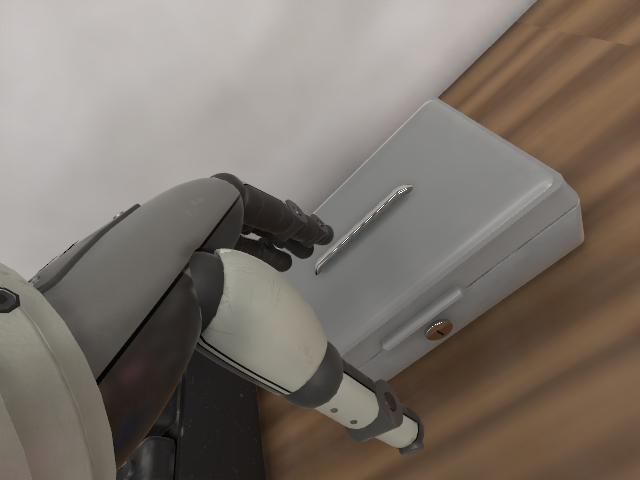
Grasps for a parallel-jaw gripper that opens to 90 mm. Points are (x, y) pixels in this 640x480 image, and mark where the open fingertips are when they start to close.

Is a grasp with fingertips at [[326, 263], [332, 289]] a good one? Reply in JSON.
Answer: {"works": false, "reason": "finger_hits_object"}

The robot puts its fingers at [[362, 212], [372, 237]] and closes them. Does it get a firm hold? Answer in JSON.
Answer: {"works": true}

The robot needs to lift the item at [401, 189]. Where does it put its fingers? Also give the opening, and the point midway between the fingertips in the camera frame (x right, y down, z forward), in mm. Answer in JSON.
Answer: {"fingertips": [[354, 221], [366, 242]], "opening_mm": 30, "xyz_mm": [34, -7, 297]}

